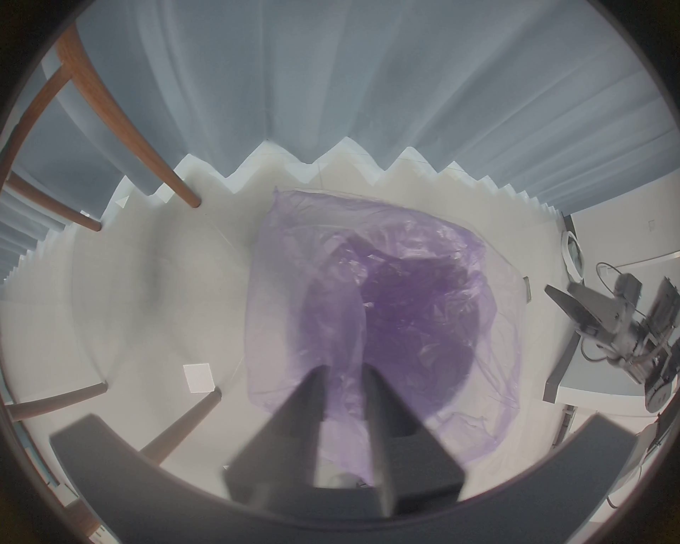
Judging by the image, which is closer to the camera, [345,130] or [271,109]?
[271,109]

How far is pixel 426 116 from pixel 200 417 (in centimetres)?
65.8

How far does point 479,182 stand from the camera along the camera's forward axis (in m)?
0.64

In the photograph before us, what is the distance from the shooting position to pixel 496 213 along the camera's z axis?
25.29 inches

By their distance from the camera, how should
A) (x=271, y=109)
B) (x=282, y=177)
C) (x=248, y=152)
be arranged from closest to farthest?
(x=271, y=109), (x=248, y=152), (x=282, y=177)

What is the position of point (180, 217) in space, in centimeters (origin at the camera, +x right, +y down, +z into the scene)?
(-36.6, -12.7, 33.2)

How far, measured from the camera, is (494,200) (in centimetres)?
66.0

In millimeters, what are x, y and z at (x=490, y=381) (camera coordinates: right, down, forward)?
(545, 394, 484)

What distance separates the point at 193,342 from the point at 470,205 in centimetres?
94.7

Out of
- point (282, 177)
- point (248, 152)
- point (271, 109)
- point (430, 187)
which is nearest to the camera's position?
point (271, 109)

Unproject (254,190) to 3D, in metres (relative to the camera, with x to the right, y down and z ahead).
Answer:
(-0.199, -0.192, 0.384)

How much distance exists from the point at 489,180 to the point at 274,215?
3.191ft

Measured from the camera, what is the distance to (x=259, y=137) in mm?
333

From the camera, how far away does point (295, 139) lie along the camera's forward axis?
0.32m

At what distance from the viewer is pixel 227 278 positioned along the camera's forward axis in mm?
347

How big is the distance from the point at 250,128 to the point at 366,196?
0.32 m

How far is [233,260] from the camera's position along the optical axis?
354 millimetres

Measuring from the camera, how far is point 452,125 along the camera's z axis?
33.7 cm

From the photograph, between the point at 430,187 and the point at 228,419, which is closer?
the point at 228,419

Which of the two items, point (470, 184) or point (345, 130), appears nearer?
point (345, 130)

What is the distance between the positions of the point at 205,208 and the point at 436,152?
61.5cm

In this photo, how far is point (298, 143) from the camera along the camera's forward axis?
332 mm

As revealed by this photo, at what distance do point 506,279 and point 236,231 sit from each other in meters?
0.95
